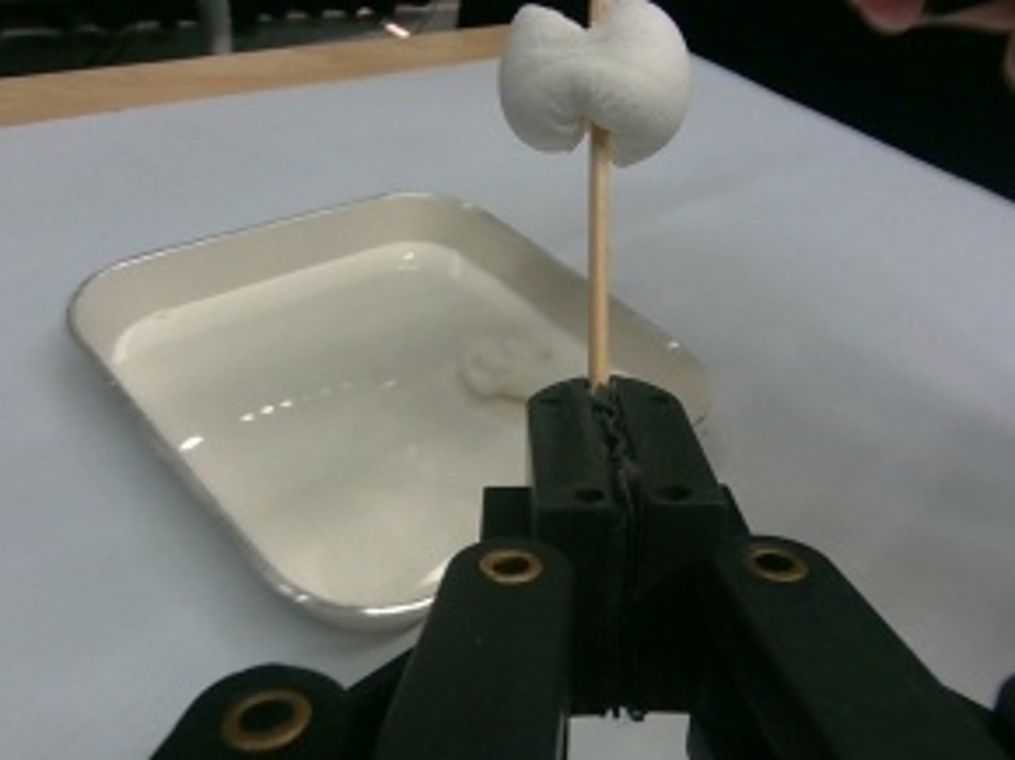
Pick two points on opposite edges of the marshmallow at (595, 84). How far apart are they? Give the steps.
Actual size ≈ 3.0 cm
Edges: (502, 84), (687, 84)
Size in pixels = 687 - 502 = 185 px
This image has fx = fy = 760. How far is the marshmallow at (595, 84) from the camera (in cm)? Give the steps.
Depth = focal length · actual size / size in pixels = 760 · 3.0 / 185 = 12.3 cm
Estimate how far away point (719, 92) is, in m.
0.512
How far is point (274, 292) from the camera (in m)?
0.257
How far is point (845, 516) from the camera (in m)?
0.235
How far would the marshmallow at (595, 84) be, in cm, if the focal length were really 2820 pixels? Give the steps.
Depth = focal length · actual size / size in pixels = 2820 · 3.0 / 185 = 45.7 cm
